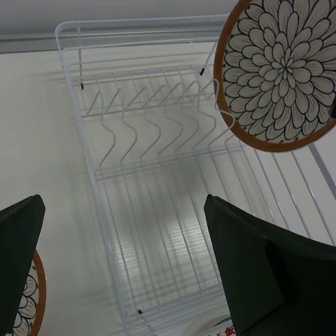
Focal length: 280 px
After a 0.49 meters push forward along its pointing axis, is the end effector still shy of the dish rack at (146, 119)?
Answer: No
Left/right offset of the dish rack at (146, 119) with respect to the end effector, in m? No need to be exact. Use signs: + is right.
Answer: 0.03
